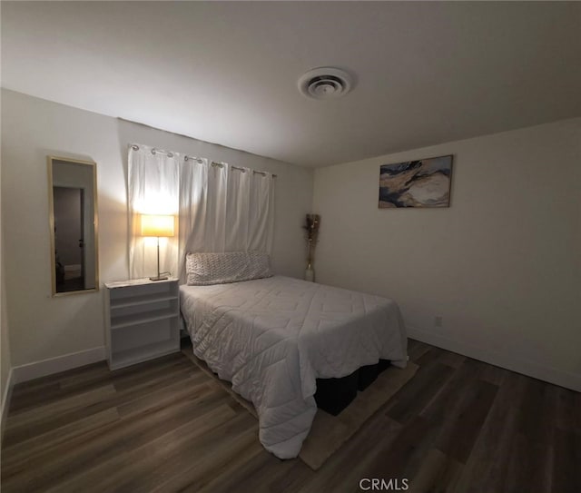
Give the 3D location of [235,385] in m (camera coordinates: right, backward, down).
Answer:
(-0.44, -2.01, 1.12)

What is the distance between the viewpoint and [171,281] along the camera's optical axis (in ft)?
8.76

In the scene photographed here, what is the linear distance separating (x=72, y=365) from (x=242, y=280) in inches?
71.7

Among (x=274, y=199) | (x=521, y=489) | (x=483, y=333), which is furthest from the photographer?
(x=274, y=199)

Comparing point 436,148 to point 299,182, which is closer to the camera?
point 436,148

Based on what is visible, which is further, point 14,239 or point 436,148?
point 436,148

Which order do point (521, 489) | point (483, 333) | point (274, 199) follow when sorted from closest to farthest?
point (521, 489), point (483, 333), point (274, 199)

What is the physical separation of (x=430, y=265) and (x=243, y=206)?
8.38 ft

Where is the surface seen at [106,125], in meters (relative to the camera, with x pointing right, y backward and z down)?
(-1.79, -2.43, -1.18)

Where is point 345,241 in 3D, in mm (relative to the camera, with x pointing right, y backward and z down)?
(882, -3998, -87)

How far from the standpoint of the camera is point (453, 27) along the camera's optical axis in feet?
4.24

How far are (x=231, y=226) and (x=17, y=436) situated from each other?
2530 millimetres

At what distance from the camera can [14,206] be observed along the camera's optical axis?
2.04m

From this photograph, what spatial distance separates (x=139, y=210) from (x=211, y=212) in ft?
2.65

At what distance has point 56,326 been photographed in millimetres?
2268

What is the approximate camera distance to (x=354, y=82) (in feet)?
5.87

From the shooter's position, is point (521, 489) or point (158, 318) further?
point (158, 318)

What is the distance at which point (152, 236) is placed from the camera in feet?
8.37

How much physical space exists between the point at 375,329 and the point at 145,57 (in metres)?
2.59

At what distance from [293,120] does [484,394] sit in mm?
3021

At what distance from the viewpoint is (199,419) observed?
70.5 inches

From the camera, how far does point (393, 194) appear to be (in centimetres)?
339

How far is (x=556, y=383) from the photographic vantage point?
2332 millimetres
